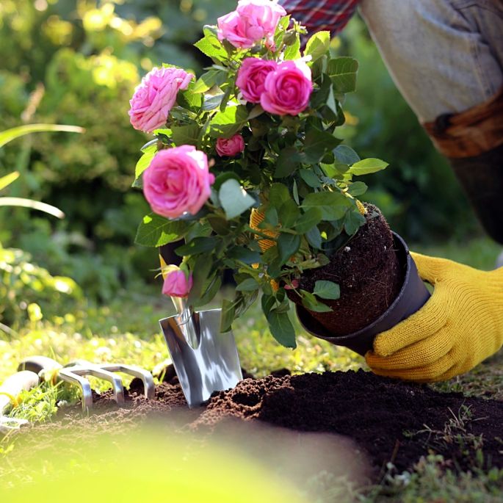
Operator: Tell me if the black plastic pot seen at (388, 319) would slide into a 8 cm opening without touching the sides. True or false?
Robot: False.
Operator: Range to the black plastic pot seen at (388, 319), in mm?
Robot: 1228 mm.
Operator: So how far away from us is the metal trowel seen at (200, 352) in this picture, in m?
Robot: 1.291 m.
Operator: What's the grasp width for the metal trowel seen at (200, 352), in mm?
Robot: 75 mm.
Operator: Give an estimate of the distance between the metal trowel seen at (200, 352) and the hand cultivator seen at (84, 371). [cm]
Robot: 13.5 cm.
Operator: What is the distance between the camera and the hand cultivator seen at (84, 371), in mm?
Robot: 1270 mm.
